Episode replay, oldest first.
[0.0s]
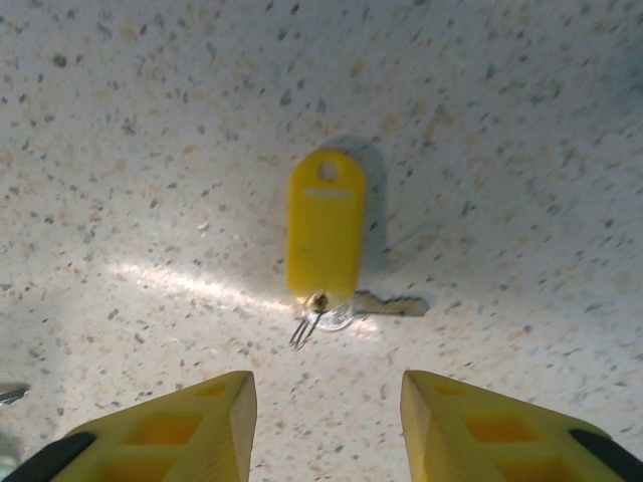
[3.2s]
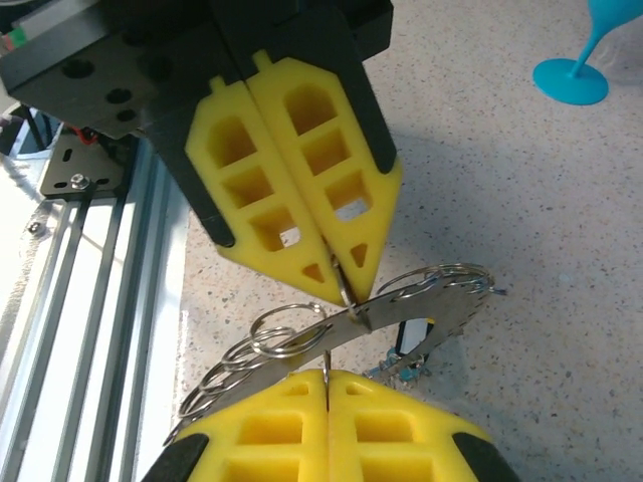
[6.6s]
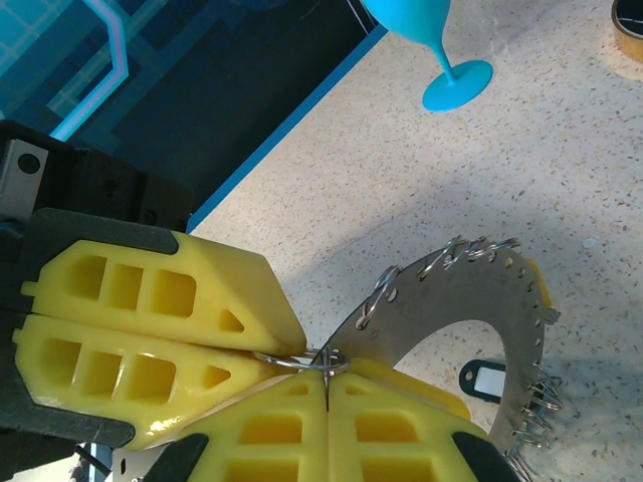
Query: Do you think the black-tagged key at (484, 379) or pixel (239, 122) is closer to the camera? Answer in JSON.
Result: {"value": "black-tagged key at (484, 379)"}
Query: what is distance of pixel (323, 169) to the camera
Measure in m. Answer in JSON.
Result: {"value_m": 0.480}
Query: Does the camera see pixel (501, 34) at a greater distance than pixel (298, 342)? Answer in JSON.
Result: {"value": true}
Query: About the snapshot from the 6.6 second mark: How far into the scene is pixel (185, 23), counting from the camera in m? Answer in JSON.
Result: {"value_m": 0.548}
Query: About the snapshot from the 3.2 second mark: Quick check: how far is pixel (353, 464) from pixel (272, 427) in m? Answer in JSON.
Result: {"value_m": 0.022}
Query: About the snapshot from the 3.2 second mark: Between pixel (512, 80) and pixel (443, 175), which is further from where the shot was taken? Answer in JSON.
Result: {"value": "pixel (512, 80)"}
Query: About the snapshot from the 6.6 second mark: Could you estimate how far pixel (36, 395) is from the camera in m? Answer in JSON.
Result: {"value_m": 0.090}
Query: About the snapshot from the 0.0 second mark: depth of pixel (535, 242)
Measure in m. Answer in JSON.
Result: {"value_m": 0.119}
